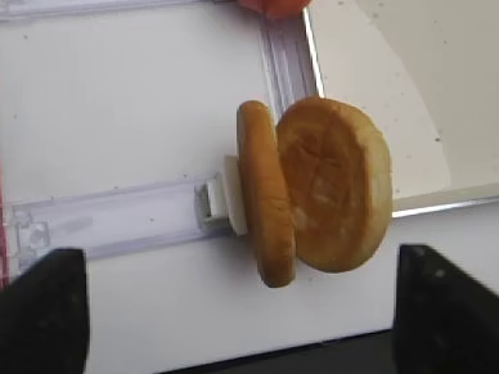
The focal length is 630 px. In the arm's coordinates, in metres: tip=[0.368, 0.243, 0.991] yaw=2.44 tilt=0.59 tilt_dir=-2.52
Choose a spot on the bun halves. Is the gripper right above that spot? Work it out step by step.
Bun halves: pixel (320, 188)
Spot straight below the gripper: (169, 279)
Gap right in the image ≈ 0.070 m
Gap up in the image ≈ 0.044 m
Image right, in the arm's axes = (cos(yaw), sin(yaw)) = (cos(2.44), sin(2.44)) = (-0.764, 0.645)
Image up, in the arm's axes = (-sin(yaw), cos(yaw)) = (-0.645, -0.764)
Move = gap right * image right + gap up * image up = 0.070 * (-0.764, 0.645) + 0.044 * (-0.645, -0.764) = (-0.082, 0.012) m
Goal = tip + move = (0.368, 0.243) + (-0.082, 0.012) = (0.286, 0.255) m
Distance to move = sqrt((-0.082)^2 + 0.012^2) = 0.083 m
Lined up (within 0.02 m)? 0.083 >= 0.02, so no
